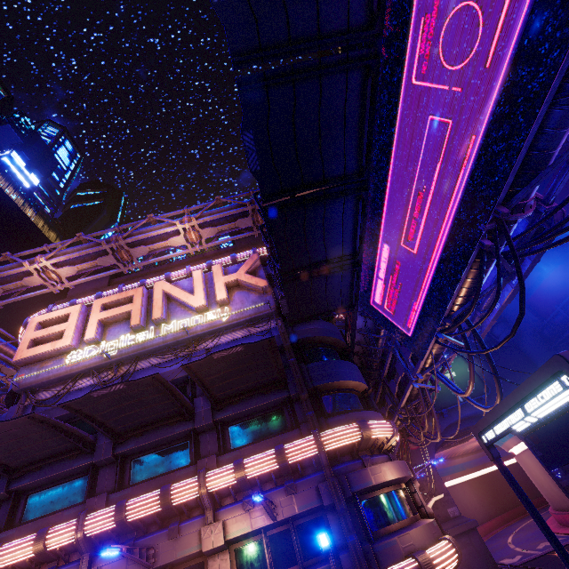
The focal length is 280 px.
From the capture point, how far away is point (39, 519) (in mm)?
12516

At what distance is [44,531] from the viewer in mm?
11438

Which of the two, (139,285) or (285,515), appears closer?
(285,515)

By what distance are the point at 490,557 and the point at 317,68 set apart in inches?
1490

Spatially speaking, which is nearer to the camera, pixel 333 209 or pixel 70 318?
pixel 333 209

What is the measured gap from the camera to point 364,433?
41.9 ft

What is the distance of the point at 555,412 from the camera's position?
6.39 metres

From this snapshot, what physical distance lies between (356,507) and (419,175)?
13.0 metres

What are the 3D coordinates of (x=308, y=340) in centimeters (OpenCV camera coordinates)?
(142, 335, 1717)

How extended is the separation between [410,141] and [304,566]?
610 inches

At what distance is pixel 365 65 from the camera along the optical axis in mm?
8672

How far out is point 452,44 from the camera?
650cm

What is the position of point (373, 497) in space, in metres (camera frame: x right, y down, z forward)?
(3.86, 9.19, 12.28)

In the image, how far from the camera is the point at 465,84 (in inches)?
262

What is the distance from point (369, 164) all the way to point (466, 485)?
2797 inches

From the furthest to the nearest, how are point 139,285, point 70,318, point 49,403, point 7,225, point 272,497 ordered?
point 7,225
point 139,285
point 70,318
point 49,403
point 272,497

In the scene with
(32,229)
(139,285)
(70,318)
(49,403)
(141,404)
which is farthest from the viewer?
(32,229)

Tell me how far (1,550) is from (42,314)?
44.7 feet

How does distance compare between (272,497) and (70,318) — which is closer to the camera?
(272,497)

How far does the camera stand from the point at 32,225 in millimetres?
68562

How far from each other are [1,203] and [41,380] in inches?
2729

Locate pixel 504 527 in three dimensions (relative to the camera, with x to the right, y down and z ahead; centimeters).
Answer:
(3877, 4284, 5012)

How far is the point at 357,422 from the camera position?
13086mm
